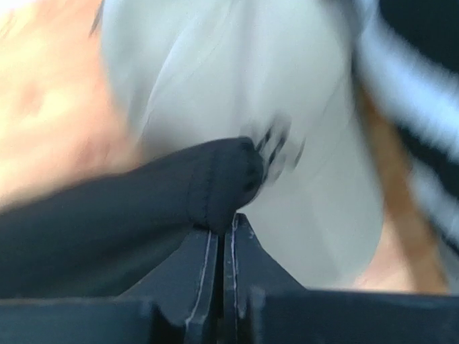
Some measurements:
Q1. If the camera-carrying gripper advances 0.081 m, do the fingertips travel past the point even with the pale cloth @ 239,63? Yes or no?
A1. No.

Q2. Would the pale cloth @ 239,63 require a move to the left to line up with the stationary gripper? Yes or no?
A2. Yes.

